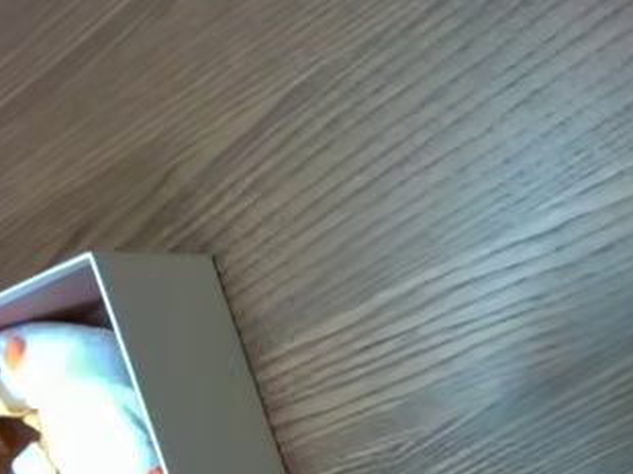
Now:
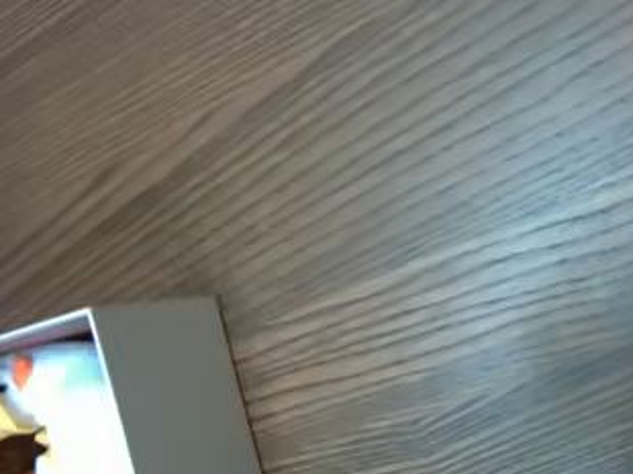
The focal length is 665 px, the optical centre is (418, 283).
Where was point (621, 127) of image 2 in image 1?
[565, 149]
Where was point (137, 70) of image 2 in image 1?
[101, 131]
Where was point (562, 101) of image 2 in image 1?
[507, 129]
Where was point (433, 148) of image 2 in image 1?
[390, 183]
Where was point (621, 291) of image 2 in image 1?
[580, 303]
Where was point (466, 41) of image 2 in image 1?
[412, 80]
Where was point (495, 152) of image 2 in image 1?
[449, 182]
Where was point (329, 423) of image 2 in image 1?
[313, 457]
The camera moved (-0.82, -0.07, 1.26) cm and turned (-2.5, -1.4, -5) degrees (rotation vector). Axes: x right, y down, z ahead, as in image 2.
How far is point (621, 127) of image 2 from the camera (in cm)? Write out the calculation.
In image 1: (565, 149)
Lens distortion: small
With the camera's turn undone = (565, 149) rotated by (2.5, 1.4, 5) degrees = (596, 132)
Parallax in x = 596 − 621 = -25 px
Pixels from centre = 596 − 418 = 178 px
Depth = (focal length × move right − pixels from centre × move ahead) ÷ parallax = (665 × (-0.82) − 178 × 1.26) ÷ (-25) = (-545.3 − 224.28) ÷ (-25) = -769.58 ÷ (-25) = 30.8 cm
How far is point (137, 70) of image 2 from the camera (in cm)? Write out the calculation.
In image 1: (101, 131)
Lens distortion: small
With the camera's turn undone = (101, 131) rotated by (2.5, 1.4, 5) degrees = (133, 76)
Parallax in y = 76 − 70 = 6 px, too small to triangulate
Depth by eye ≈ 37.2 cm
